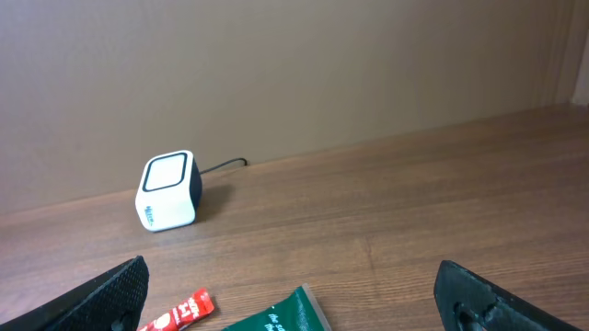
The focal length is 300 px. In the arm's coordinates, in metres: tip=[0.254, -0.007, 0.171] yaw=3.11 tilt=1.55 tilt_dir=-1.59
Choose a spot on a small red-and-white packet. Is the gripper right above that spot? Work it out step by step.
Small red-and-white packet: pixel (195, 307)
Spot straight below the gripper: below the picture
Offset right in the picture ≈ -0.141 m
Offset up in the picture ≈ 0.143 m
Picture right, in the arm's axes = (cos(yaw), sin(yaw)) = (cos(3.11), sin(3.11)) = (-1.000, 0.032)
Picture up, in the arm's axes = (-sin(yaw), cos(yaw)) = (-0.032, -1.000)
Move = offset right · picture right + offset up · picture up = -0.141 · (-1.000, 0.032) + 0.143 · (-0.032, -1.000) = (0.136, -0.148) m
New position = tip + move = (0.254, -0.007) + (0.136, -0.148) = (0.390, -0.155) m
Distance to move = √(0.136² + (-0.148)²) = 0.201 m
Lined up (within 0.02 m)? 0.201 ≥ 0.02, so no
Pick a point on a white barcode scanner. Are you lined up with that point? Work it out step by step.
White barcode scanner: pixel (170, 185)
Spot straight below the gripper: below the picture
Offset right in the picture ≈ -0.225 m
Offset up in the picture ≈ 0.338 m
Picture right, in the arm's axes = (cos(yaw), sin(yaw)) = (cos(3.11), sin(3.11)) = (-1.000, 0.032)
Picture up, in the arm's axes = (-sin(yaw), cos(yaw)) = (-0.032, -1.000)
Move = offset right · picture right + offset up · picture up = -0.225 · (-1.000, 0.032) + 0.338 · (-0.032, -1.000) = (0.214, -0.345) m
New position = tip + move = (0.254, -0.007) + (0.214, -0.345) = (0.468, -0.352) m
Distance to move = √(0.214² + (-0.345)²) = 0.406 m
Lined up (within 0.02 m)? 0.406 ≥ 0.02, so no
